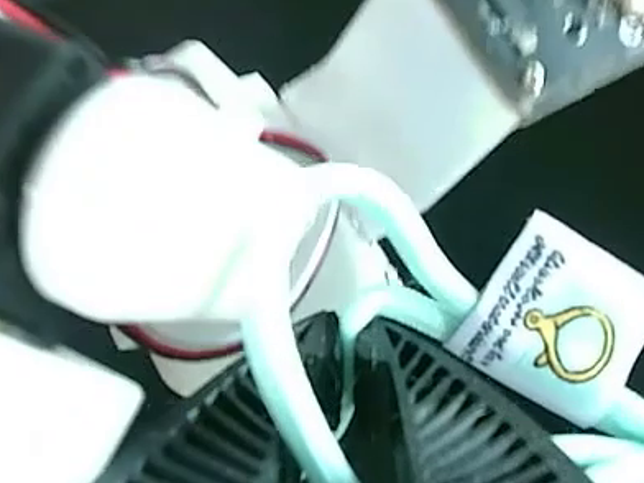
depth of the point at (516, 173) Answer: 0.406 m
need distance the point at (641, 130) to the point at (418, 446) Answer: 0.377 m
Which one is farther, camera-wise: the point at (156, 391) or the point at (204, 404)? Answer: The point at (156, 391)
Determine the additional camera distance of the point at (531, 207) over the point at (193, 467). Answer: 0.296 m
Tell me how far it is between the point at (193, 467) and the point at (531, 207). Answer: 0.327 m
Between the point at (641, 130) and the point at (418, 446), which is further from where the shot was taken? Answer: The point at (641, 130)
What is the distance between the point at (516, 173) and the point at (204, 404), measured point to point? Answer: 0.327 m
